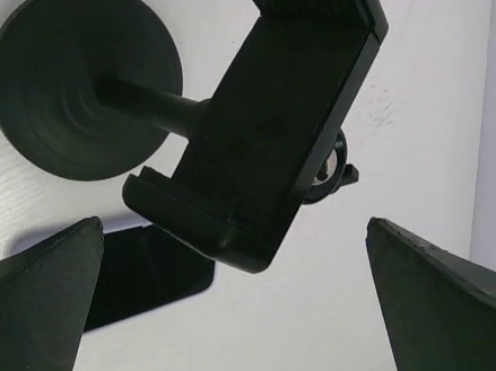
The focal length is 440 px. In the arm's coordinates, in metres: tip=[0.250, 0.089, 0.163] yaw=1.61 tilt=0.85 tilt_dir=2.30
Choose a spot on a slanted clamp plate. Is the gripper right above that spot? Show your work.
Slanted clamp plate: at (284, 106)
Spot straight below the gripper: (68, 132)
Offset right in the picture: about -0.006 m (measured in the arm's xy plane; from this camera angle, the point appears right of the landing spot)
Offset up in the picture: about 0.046 m
Picture right, in the arm's axes = (cos(yaw), sin(yaw)) = (cos(1.61), sin(1.61)) = (-0.039, 0.999)
Picture up, in the arm's axes = (-sin(yaw), cos(yaw)) = (-0.999, -0.039)
Move = offset right * picture right + offset up * picture up = -0.006 * (-0.039, 0.999) + 0.046 * (-0.999, -0.039) = (-0.046, -0.008) m
Target = tip + move = (0.250, 0.089) + (-0.046, -0.008) = (0.204, 0.081) m
Length of the move = sqrt((-0.046)^2 + (-0.008)^2) = 0.047 m
Lined up (within 0.02 m)? 0.047 >= 0.02, so no
